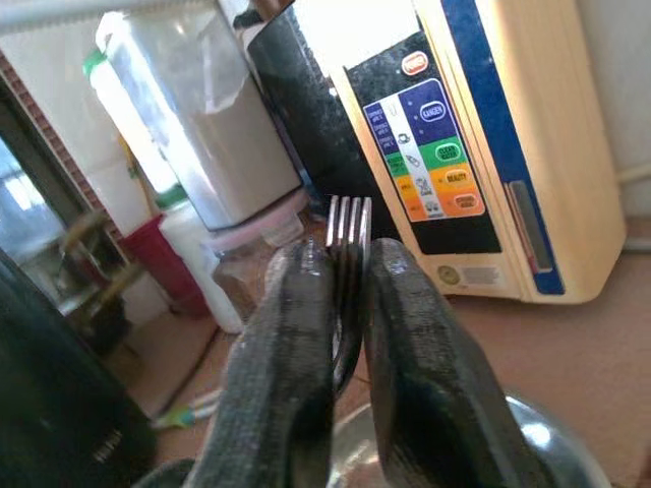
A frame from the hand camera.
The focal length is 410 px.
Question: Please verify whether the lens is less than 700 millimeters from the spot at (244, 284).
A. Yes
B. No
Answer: A.

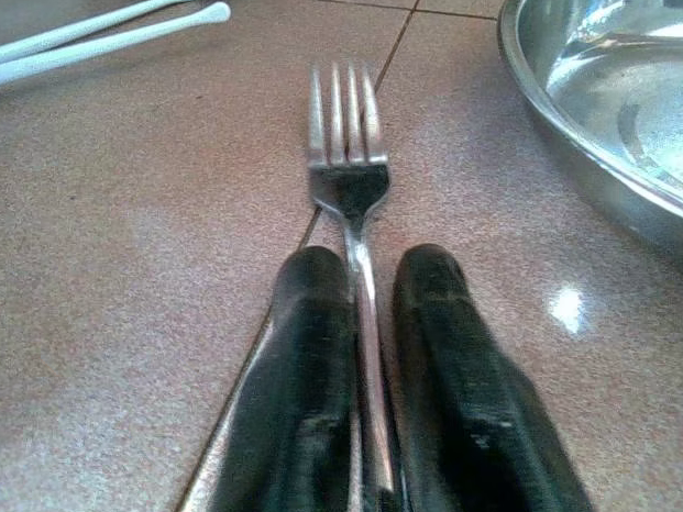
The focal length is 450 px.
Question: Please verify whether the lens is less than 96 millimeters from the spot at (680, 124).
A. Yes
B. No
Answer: B.

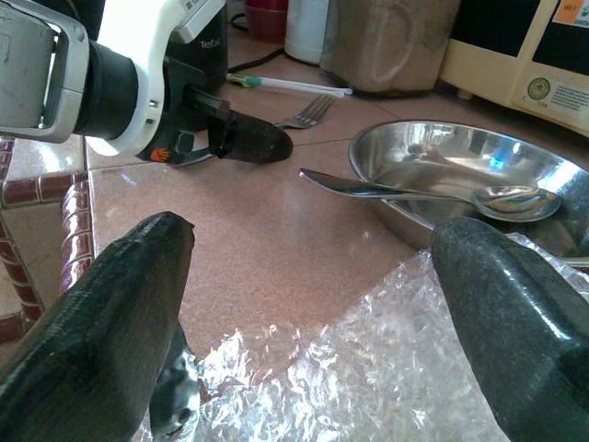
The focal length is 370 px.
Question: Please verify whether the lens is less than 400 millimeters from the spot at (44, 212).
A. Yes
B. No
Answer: A.

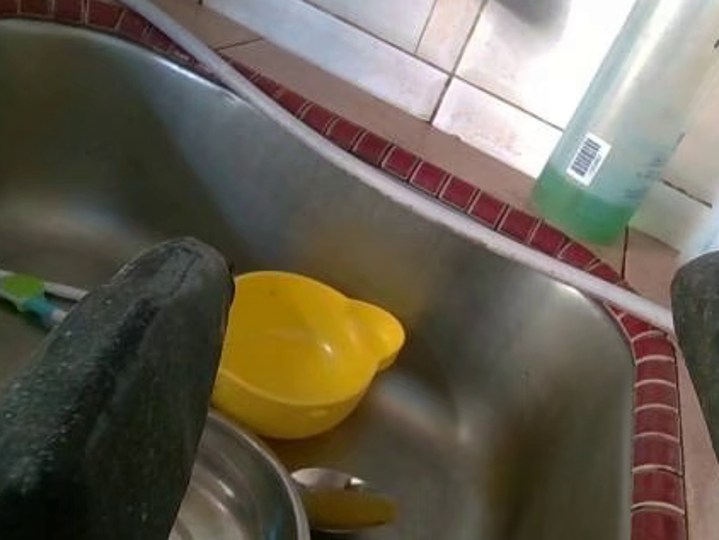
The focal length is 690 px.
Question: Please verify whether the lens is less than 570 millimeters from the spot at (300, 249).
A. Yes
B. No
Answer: A.

